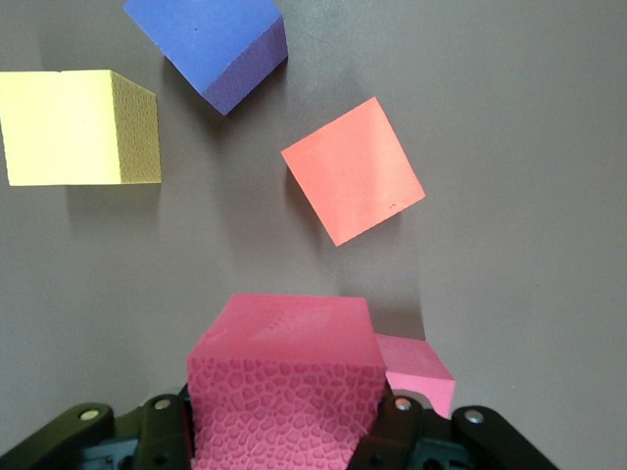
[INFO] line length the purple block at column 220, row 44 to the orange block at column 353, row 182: 10.1 cm.
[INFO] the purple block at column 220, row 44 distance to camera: 19.9 cm.
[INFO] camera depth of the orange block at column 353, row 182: 21.2 cm.
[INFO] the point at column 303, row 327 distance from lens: 13.5 cm.
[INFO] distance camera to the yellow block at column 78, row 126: 20.4 cm.
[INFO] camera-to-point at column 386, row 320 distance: 28.7 cm.
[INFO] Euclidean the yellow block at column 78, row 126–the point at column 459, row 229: 25.1 cm.
